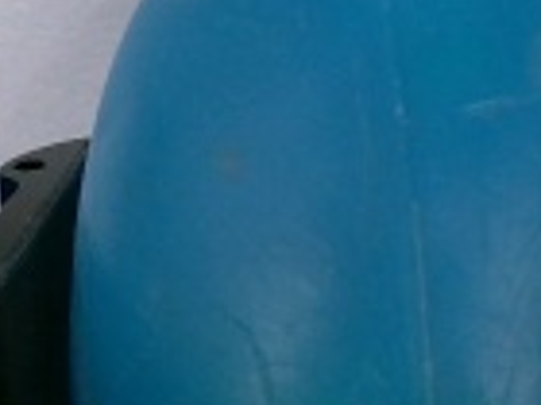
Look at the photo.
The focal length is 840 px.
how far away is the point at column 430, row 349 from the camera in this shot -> 6.6 cm
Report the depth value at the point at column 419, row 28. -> 7.7 cm
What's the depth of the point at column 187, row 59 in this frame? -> 7.9 cm
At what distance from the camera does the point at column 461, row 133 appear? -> 7.3 cm
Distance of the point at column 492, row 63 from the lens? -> 7.7 cm
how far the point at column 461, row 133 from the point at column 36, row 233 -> 4.3 cm
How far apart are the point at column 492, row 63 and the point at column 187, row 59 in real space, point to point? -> 2.8 cm
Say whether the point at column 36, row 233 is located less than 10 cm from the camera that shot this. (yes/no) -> Yes
